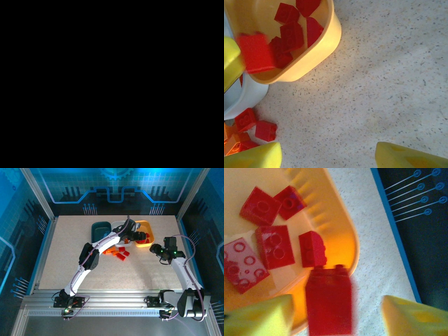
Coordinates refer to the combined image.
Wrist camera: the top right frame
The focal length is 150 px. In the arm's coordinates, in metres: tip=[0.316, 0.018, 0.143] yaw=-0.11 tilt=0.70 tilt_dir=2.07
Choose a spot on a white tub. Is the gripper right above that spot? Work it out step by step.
White tub: pixel (237, 101)
Spot straight below the gripper: (369, 126)
Gap right in the picture ≈ -0.194 m
Gap up in the picture ≈ 0.039 m
Picture right, in the arm's axes = (cos(yaw), sin(yaw)) = (cos(-0.11), sin(-0.11)) = (0.994, -0.110)
Picture up, in the arm's axes = (-sin(yaw), cos(yaw)) = (0.110, 0.994)
Move = gap right * picture right + gap up * picture up = -0.194 * (0.994, -0.110) + 0.039 * (0.110, 0.994) = (-0.189, 0.060) m
Goal = tip + move = (0.316, 0.018) + (-0.189, 0.060) = (0.127, 0.078) m
Length of the move = sqrt((-0.189)^2 + 0.060^2) = 0.198 m
Lined up (within 0.02 m)? 0.198 >= 0.02, so no
